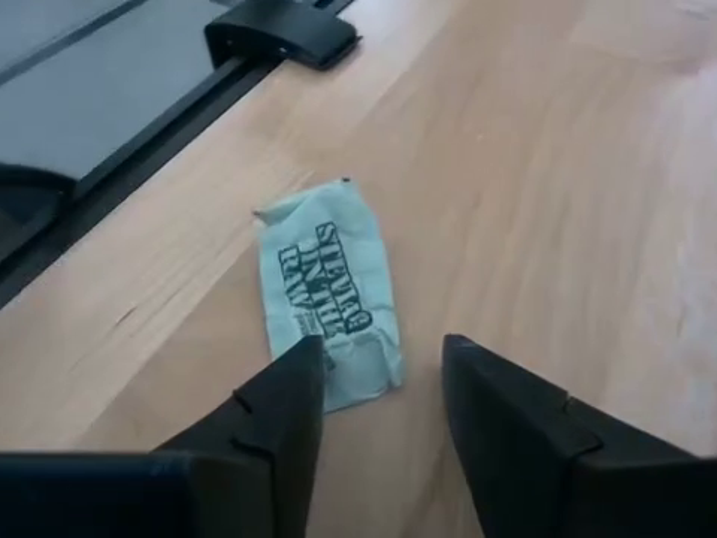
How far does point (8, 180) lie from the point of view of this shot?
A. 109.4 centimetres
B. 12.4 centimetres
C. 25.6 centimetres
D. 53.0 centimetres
B
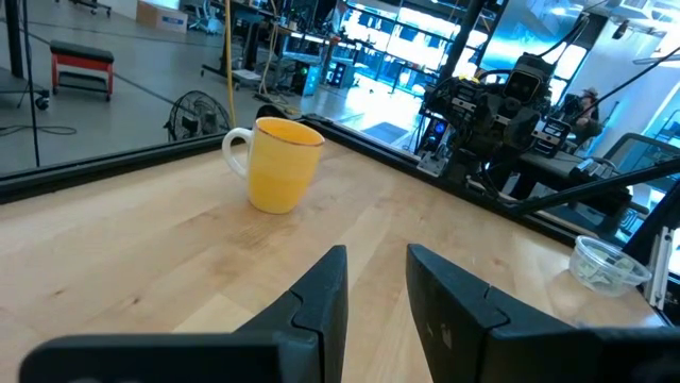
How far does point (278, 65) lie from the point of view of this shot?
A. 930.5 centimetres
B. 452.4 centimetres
B
